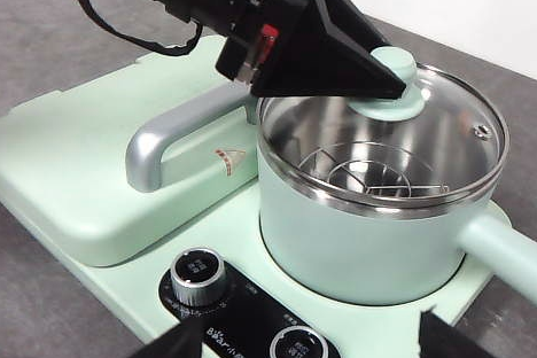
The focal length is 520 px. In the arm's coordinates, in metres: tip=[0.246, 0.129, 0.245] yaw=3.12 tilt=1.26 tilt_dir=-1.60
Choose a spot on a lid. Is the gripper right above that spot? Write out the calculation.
Lid: at (383, 161)
Going straight down, the gripper lands: below the image
Offset right in the image: about 0.056 m
Offset up in the image: about 0.231 m
Image right, in the arm's axes = (cos(yaw), sin(yaw)) = (cos(3.12), sin(3.12)) = (-1.000, 0.022)
Image up, in the arm's axes = (-sin(yaw), cos(yaw)) = (-0.022, -1.000)
Move = offset right * image right + offset up * image up = 0.056 * (-1.000, 0.022) + 0.231 * (-0.022, -1.000) = (-0.061, -0.230) m
New position = tip + move = (0.246, 0.129) + (-0.061, -0.230) = (0.185, -0.101) m
Length of the move = sqrt((-0.061)^2 + (-0.230)^2) = 0.238 m
Lined up (within 0.02 m)? 0.238 >= 0.02, so no
